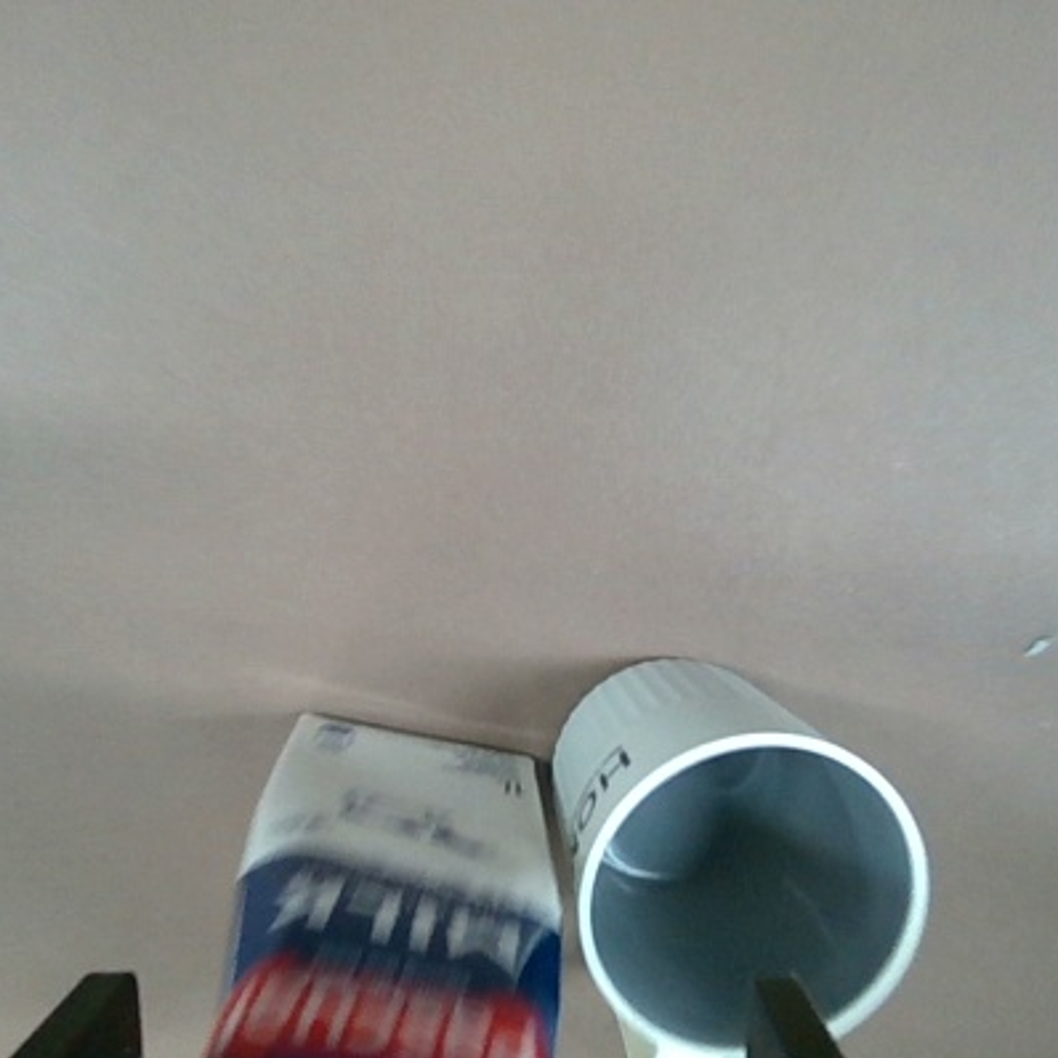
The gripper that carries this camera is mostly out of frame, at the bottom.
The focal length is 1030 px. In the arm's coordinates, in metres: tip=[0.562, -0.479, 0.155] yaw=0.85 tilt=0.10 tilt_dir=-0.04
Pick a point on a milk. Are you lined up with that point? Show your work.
Milk: pixel (381, 1022)
Spot straight below the gripper: (443, 890)
Error right in the image ≈ -0.011 m
Error up in the image ≈ -0.007 m
Image right, in the arm's axes = (cos(yaw), sin(yaw)) = (cos(0.85), sin(0.85)) = (0.660, 0.751)
Image up, in the arm's axes = (-sin(yaw), cos(yaw)) = (-0.751, 0.660)
Move = error right × image right + error up × image up = -0.011 × (0.660, 0.751) + (-0.007) × (-0.751, 0.660) = (-0.002, -0.013) m
Goal = tip + move = (0.562, -0.479) + (-0.002, -0.013) = (0.560, -0.492) m
Length of the move = √((-0.002)² + (-0.013)²) = 0.013 m
Lined up (within 0.02 m)? 0.013 < 0.02, so yes
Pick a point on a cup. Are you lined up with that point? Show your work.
Cup: pixel (745, 862)
Spot straight below the gripper: (443, 890)
Error right in the image ≈ 0.092 m
Error up in the image ≈ -0.030 m (measured in the arm's xy plane; from this camera angle, the point appears above the landing spot)
Image right, in the arm's axes = (cos(yaw), sin(yaw)) = (cos(0.85), sin(0.85)) = (0.660, 0.751)
Image up, in the arm's axes = (-sin(yaw), cos(yaw)) = (-0.751, 0.660)
Move = error right × image right + error up × image up = 0.092 × (0.660, 0.751) + (-0.030) × (-0.751, 0.660) = (0.083, 0.049) m
Goal = tip + move = (0.562, -0.479) + (0.083, 0.049) = (0.645, -0.430) m
Length of the move = √(0.083² + 0.049²) = 0.096 m
Lined up (within 0.02 m)? 0.096 ≥ 0.02, so no
